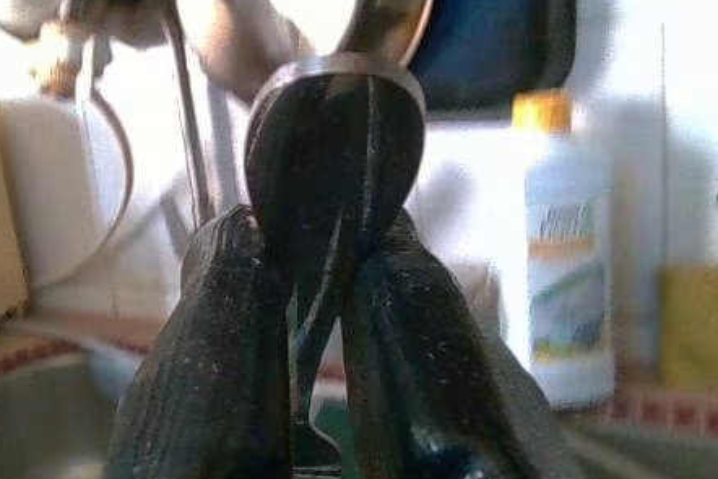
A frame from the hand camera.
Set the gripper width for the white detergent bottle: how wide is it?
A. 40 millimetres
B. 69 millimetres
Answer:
B
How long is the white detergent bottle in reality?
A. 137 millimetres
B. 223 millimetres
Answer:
B
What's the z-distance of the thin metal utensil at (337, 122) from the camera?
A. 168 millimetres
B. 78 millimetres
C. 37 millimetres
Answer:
B
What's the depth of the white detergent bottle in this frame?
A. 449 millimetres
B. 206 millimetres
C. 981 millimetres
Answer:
A
